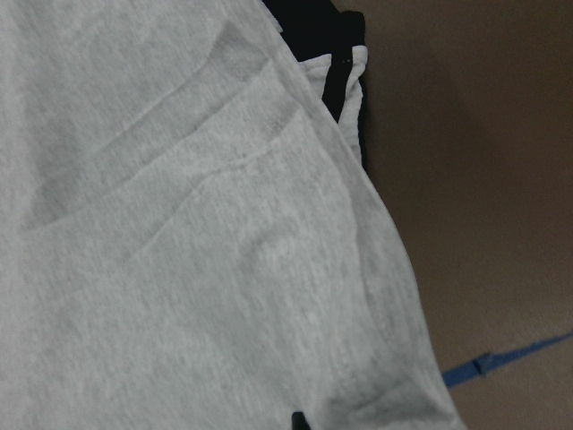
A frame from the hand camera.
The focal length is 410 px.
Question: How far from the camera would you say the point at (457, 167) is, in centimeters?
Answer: 23.1

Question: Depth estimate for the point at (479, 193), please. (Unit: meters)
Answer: 0.231

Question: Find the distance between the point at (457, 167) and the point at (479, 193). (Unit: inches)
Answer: 0.7

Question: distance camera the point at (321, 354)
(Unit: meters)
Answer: 0.189

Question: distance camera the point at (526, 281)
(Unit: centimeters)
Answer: 23.4

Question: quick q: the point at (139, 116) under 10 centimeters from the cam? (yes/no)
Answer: no

